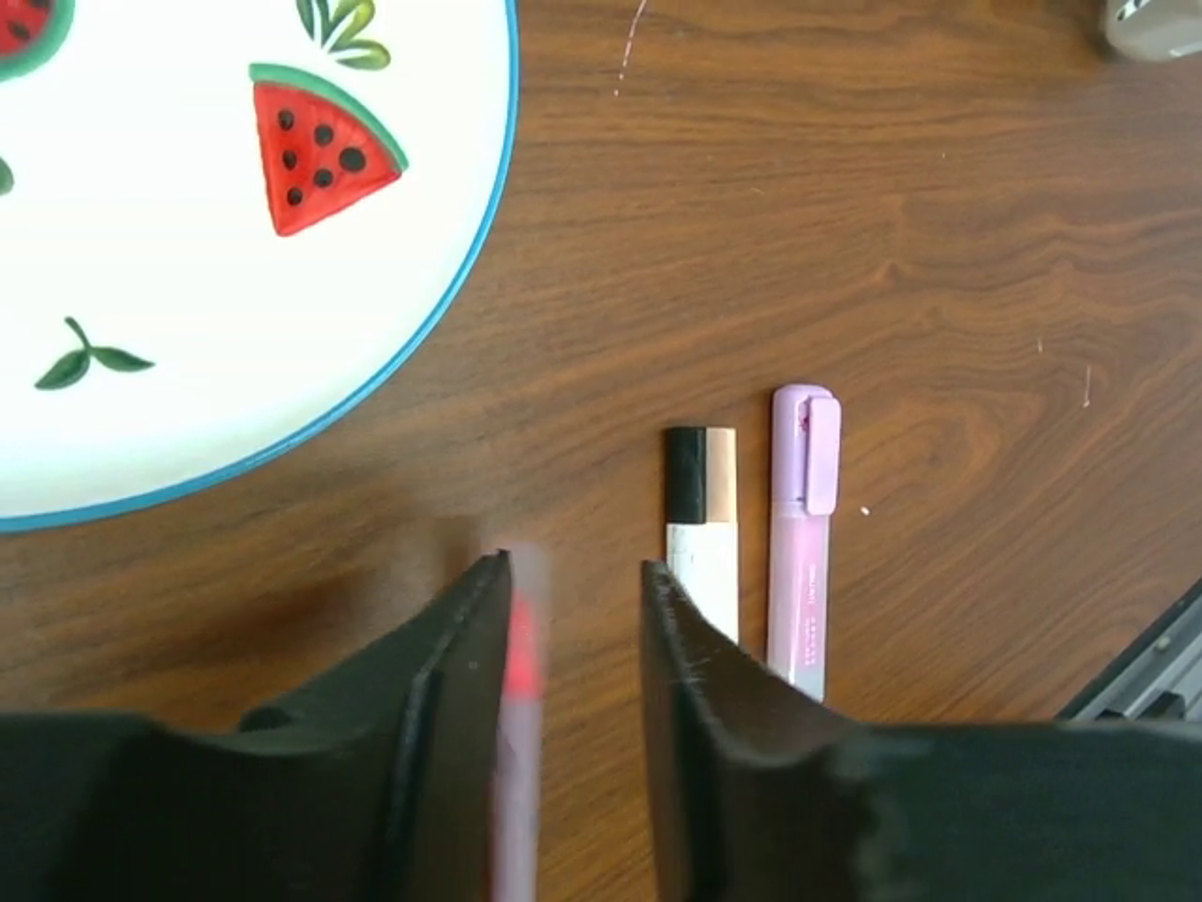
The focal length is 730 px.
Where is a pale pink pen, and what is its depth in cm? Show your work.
Location: (808, 414)
Opposite edges: (770, 542), (828, 543)
Apparent size = √((828 - 770)² + (543 - 542)²) = 58 px
True size ≈ 2.1 cm
Distance from the camera = focal length · true size / apparent size = 730 · 2.1 / 58 = 26.4 cm
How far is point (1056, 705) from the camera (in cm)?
40.5
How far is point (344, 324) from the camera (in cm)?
15.9
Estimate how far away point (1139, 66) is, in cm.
43.1
